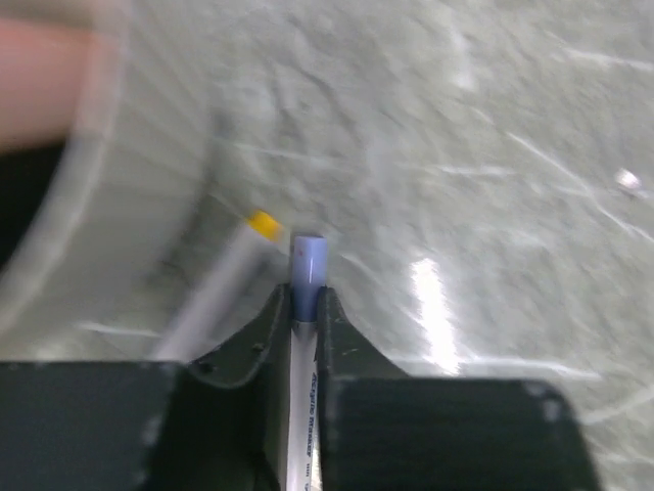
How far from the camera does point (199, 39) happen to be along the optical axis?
0.475 ft

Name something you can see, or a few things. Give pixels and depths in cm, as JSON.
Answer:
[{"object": "blue-capped pen", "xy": [308, 264], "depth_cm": 14.3}]

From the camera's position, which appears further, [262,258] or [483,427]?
[262,258]

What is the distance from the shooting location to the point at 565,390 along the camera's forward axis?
16.6cm

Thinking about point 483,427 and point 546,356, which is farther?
point 546,356

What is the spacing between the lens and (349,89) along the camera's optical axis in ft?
0.494

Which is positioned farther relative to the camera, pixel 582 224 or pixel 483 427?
pixel 582 224

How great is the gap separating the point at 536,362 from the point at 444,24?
140mm

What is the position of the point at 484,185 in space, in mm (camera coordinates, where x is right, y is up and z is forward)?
(63, 25, 157)

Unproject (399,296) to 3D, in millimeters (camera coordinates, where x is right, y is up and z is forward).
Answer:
(29, -19, 157)

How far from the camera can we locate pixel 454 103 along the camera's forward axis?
15.4 cm

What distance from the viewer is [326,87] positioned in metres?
0.150

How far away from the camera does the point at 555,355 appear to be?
0.540 feet

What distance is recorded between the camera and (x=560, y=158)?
0.159 meters

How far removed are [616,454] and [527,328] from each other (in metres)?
0.070

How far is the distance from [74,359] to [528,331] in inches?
7.05

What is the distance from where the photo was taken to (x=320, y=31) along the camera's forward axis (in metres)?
0.148

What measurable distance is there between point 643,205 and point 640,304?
0.041 metres
